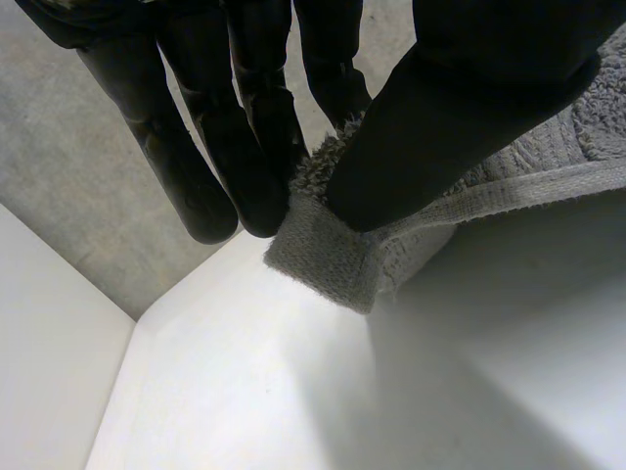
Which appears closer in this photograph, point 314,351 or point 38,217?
point 314,351

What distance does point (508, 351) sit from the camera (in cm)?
19.1

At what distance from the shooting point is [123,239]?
65.8 centimetres

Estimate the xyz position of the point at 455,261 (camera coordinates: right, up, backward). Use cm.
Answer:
(9.8, -1.6, -26.6)

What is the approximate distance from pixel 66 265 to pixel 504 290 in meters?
0.651

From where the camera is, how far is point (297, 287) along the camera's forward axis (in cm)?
38.7

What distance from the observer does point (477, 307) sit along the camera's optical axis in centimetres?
22.4

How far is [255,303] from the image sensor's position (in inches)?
16.54

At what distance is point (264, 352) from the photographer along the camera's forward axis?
330mm

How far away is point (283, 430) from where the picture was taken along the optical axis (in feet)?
0.803

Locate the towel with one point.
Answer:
(328, 257)

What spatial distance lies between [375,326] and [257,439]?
0.108 m

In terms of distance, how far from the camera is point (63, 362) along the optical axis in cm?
46.9

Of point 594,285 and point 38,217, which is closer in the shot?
point 594,285

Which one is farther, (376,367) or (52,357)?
(52,357)

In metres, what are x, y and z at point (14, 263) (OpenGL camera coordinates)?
(-0.413, -0.035, -0.524)

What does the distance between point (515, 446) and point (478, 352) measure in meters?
0.051

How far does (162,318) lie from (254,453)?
1.319 feet
